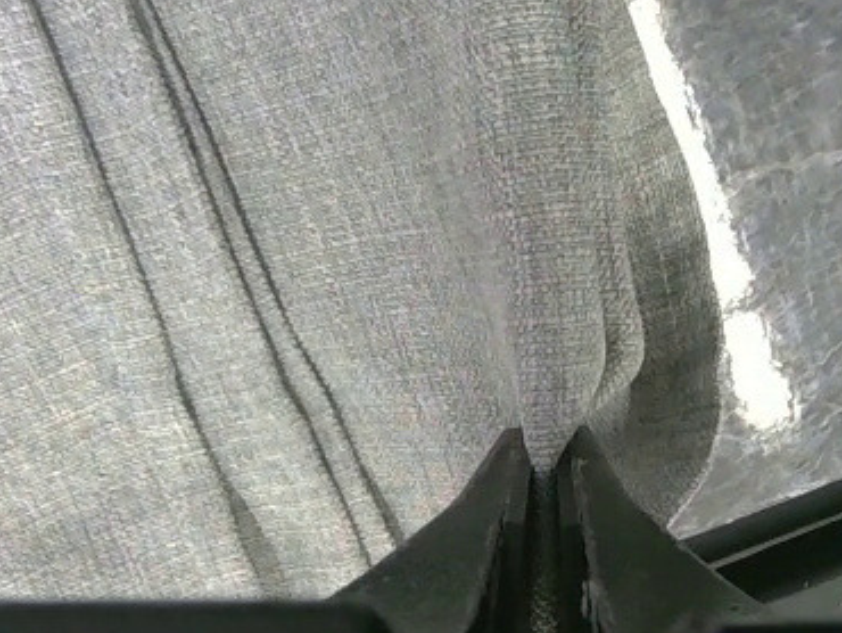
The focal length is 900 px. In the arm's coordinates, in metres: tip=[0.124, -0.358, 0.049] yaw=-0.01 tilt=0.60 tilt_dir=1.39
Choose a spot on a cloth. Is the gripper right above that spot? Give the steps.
Cloth: at (256, 181)
Where the gripper would land: (544, 450)
Gap right in the image ~ -0.048 m
Gap up in the image ~ 0.043 m
Image right, in the arm's axes = (cos(yaw), sin(yaw)) = (cos(-0.01), sin(-0.01)) = (1.000, -0.010)
Image up, in the arm's axes = (-sin(yaw), cos(yaw)) = (0.010, 1.000)
Move = gap right * image right + gap up * image up = -0.048 * (1.000, -0.010) + 0.043 * (0.010, 1.000) = (-0.048, 0.043) m
Goal = tip + move = (0.124, -0.358) + (-0.048, 0.043) = (0.076, -0.315) m
Distance to move = sqrt((-0.048)**2 + 0.043**2) = 0.064 m
Lined up (within 0.02 m)? 0.064 >= 0.02, so no
